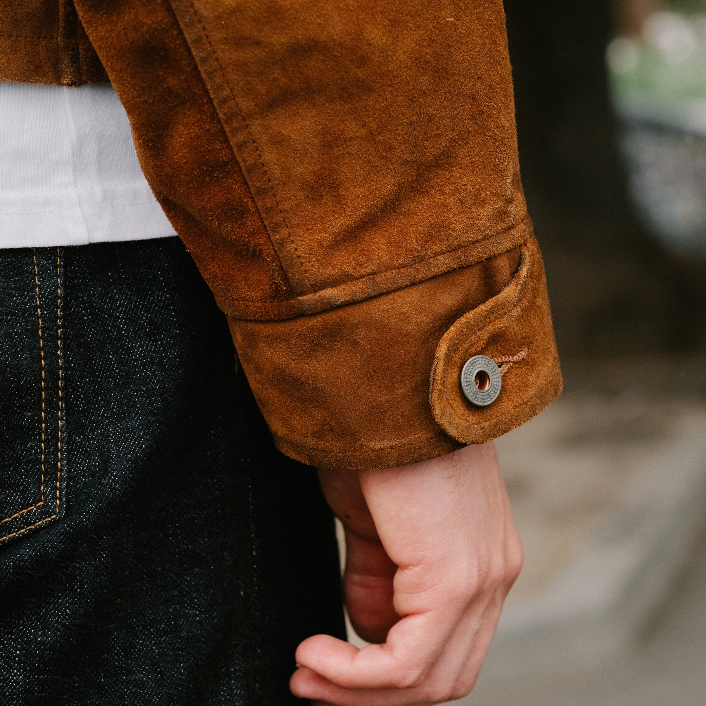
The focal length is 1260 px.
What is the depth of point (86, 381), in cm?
43.9
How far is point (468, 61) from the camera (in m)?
0.428
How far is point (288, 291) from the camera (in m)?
0.421
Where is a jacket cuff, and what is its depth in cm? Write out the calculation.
Pixel: (404, 367)
Endpoints: (260, 406), (550, 324)
Size in pixels = sqrt((550 - 260)**2 + (406 - 324)**2) = 301 px
True size ~ 10.4 cm
Distance from the camera = focal length * true size / size in pixels = 1260 * 10.4 / 301 = 43.5 cm
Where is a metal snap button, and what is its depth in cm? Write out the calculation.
Pixel: (481, 381)
Endpoints: (479, 355), (483, 406)
Size in pixels = sqrt((483 - 479)**2 + (406 - 355)**2) = 51 px
True size ~ 1.8 cm
Distance from the camera = focal length * true size / size in pixels = 1260 * 1.8 / 51 = 44.5 cm
